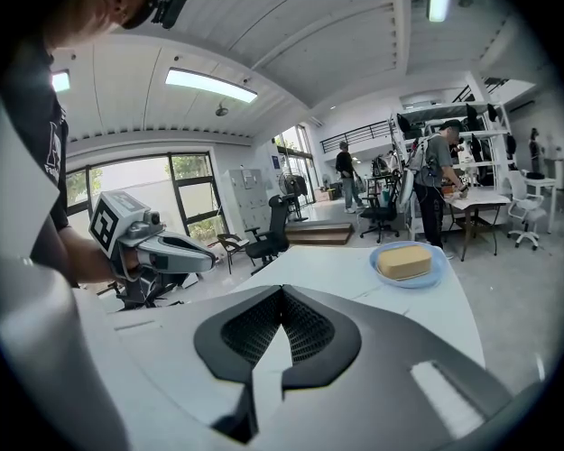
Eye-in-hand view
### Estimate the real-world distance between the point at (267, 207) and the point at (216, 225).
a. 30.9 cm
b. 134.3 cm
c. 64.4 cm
b. 134.3 cm

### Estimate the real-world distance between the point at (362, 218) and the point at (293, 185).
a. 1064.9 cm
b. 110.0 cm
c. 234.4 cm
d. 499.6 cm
c. 234.4 cm

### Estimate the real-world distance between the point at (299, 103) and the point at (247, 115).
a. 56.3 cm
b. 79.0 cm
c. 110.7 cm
c. 110.7 cm

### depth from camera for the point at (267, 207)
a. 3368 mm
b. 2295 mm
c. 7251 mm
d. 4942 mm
a. 3368 mm

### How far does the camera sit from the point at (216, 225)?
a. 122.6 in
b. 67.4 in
a. 122.6 in

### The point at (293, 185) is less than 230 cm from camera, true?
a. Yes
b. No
b. No

